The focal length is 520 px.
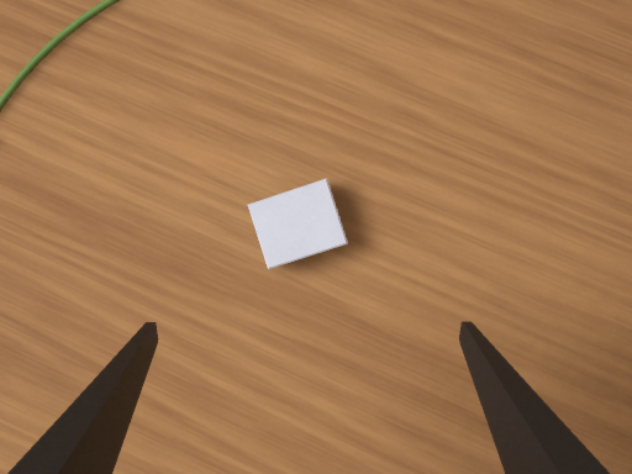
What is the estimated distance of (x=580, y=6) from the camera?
27.1cm

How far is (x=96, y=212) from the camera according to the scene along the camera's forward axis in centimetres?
29.0

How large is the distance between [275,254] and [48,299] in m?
0.137

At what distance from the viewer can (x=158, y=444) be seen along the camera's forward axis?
0.938ft

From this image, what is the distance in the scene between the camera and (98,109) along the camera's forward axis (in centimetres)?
29.0

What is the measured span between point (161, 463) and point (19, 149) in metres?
0.194

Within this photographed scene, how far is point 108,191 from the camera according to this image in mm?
289

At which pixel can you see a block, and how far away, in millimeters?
(298, 224), 259 millimeters

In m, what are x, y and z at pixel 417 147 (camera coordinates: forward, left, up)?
(0.277, -0.055, 0.048)

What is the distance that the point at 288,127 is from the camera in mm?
282

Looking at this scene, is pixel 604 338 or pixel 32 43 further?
pixel 32 43

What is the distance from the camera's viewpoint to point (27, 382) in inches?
11.49

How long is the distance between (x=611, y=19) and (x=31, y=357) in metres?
0.365

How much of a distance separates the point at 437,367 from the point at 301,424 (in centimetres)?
8.0

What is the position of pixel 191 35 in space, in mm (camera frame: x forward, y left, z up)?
(286, 69, 112)

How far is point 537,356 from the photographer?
0.271 m
